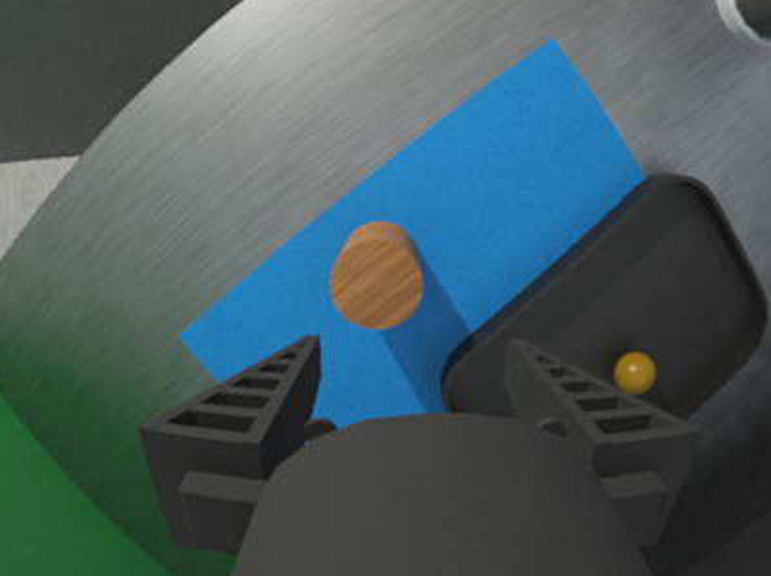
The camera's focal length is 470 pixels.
hand-frame displacement to the ball	Right by 20.7 cm; down by 12.4 cm; forward by 21.1 cm
measured fingertip distance to the cylinder	17.3 cm
distance, fingertips to the tray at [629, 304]	33.1 cm
fingertip-to-point at [256, 340] lateral offset	Left by 13.1 cm
Image up/down needed from the gripper axis for the point at [506, 2]	Up
approach-axis distance from the fingertips to the point at [506, 2]	25.4 cm
gap fingertips the point at [491, 308]	27.2 cm
lateral gap from the gripper to the point at [506, 2]	Right by 8.6 cm
